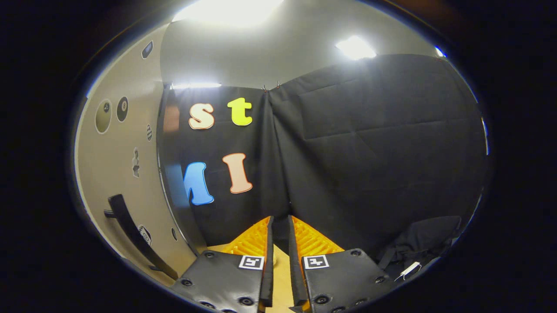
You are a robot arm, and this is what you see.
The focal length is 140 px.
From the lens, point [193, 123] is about 761 mm away.
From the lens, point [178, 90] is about 682 mm away.
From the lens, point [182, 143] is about 698 mm away.
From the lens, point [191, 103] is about 755 mm away.
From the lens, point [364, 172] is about 630 mm away.
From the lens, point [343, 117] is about 709 mm away.
